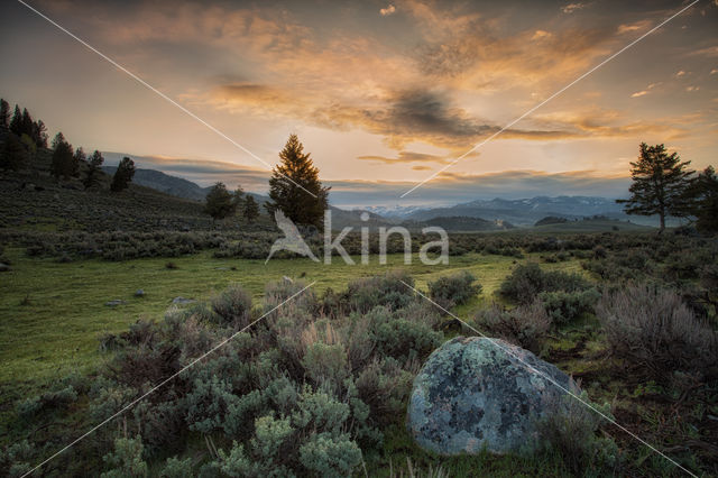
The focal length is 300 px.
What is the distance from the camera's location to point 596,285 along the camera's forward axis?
29.3 feet

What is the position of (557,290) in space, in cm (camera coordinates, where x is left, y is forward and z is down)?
(-578, 877, 149)

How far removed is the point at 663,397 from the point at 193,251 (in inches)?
821

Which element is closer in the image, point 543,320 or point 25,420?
point 25,420

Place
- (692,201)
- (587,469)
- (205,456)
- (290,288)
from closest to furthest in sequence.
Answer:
(587,469) < (205,456) < (290,288) < (692,201)

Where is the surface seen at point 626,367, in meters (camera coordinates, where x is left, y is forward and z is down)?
(-4.02, 4.51, 1.93)

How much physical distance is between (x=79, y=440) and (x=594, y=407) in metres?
5.60

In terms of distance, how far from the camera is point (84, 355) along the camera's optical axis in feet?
18.4

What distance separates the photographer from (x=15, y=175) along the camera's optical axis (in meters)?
62.9

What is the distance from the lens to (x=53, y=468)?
3.11 metres

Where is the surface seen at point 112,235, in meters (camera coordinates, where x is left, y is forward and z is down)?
(17.06, 20.80, -0.27)

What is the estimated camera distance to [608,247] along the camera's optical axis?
2222 centimetres

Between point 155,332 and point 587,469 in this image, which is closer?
point 587,469

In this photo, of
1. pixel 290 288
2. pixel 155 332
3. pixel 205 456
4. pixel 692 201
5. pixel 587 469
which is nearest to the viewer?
pixel 587 469

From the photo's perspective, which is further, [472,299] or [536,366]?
[472,299]

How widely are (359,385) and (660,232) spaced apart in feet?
166

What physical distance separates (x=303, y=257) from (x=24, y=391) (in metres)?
15.3

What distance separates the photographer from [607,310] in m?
5.52

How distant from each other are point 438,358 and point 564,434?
1402mm

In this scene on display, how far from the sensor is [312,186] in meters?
37.0

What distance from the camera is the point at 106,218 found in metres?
33.9

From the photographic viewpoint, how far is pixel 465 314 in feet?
25.5

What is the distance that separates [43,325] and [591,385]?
11021 millimetres
